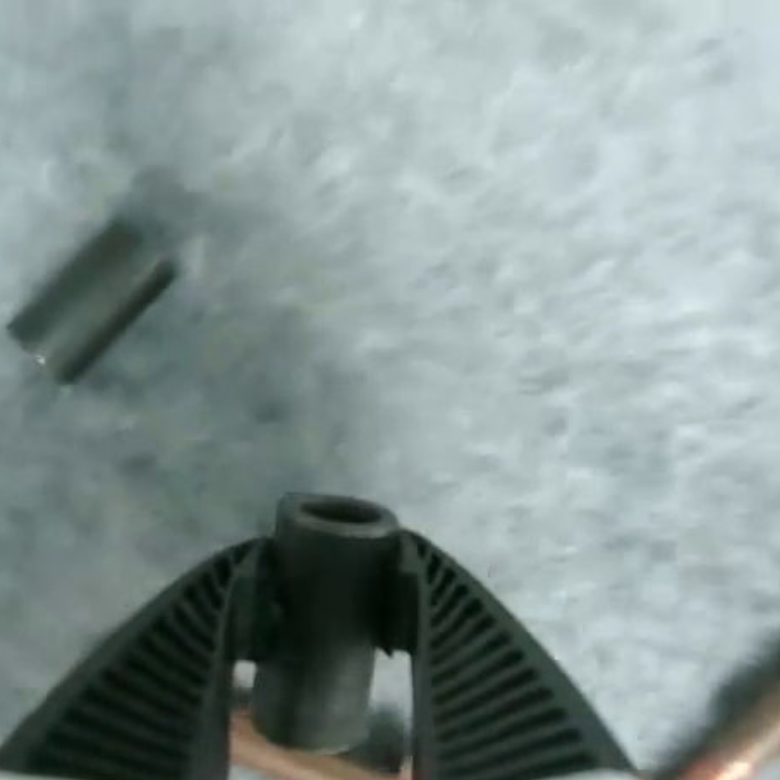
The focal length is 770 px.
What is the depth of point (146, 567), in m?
0.162
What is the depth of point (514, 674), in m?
0.094
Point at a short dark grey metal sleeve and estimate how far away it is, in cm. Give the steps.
Pixel: (121, 270)
Opposite edges: (34, 357), (153, 238)
Span in pixels = sqrt((153 - 34)^2 + (357 - 238)^2) = 168 px
Actual span: about 3.5 cm
Distance from the camera = focal length * actual span / span in pixels = 770 * 3.5 / 168 = 16.0 cm
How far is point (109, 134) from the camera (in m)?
0.180
